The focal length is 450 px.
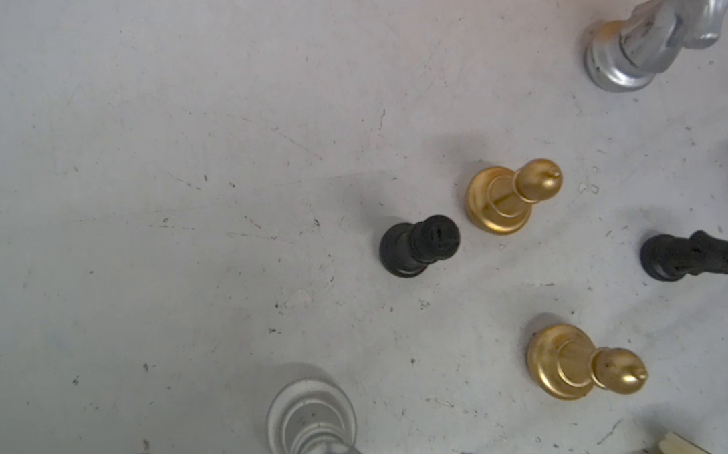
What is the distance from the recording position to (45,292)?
14.3 centimetres

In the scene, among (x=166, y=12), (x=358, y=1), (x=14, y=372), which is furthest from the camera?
(x=358, y=1)

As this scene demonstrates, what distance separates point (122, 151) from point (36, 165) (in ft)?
0.102

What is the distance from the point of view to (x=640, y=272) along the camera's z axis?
199 millimetres

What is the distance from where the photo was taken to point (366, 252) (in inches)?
6.83

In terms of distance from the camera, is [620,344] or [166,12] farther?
[620,344]

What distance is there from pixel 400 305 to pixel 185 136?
0.331 ft

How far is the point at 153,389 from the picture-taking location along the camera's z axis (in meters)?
0.148

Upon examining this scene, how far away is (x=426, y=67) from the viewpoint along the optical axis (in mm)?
191

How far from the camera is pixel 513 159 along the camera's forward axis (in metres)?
0.194

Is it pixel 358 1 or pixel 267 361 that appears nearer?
pixel 267 361

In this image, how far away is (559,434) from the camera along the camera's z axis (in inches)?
7.11

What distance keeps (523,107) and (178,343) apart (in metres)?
0.161

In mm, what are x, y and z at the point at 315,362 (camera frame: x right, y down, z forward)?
(-18, 46, 163)

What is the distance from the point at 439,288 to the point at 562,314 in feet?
0.160

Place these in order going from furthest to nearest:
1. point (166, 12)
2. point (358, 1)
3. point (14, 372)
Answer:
1. point (358, 1)
2. point (166, 12)
3. point (14, 372)

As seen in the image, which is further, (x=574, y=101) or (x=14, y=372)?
(x=574, y=101)

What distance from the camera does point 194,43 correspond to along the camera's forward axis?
169 millimetres

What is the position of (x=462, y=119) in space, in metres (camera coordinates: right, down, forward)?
(0.038, -0.041, 0.191)

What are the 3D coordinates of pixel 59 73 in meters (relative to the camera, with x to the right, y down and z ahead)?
(-0.116, -0.055, 0.155)

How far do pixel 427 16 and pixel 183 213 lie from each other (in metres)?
0.126

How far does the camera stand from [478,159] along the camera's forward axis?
19.0cm

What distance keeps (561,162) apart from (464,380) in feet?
0.300
